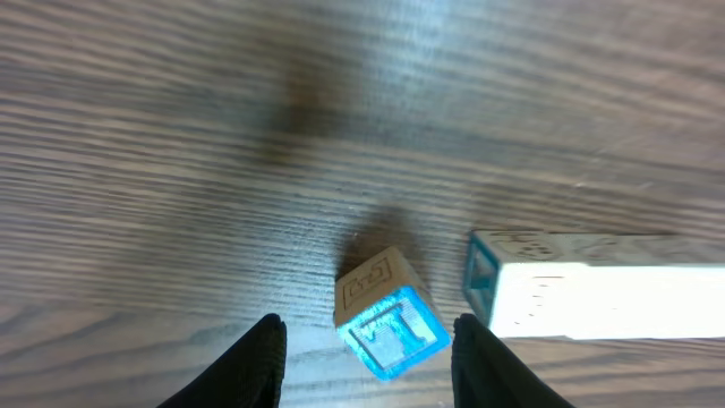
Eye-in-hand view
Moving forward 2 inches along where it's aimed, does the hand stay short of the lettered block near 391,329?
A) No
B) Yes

A)

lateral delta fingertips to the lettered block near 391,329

0.4 inches right

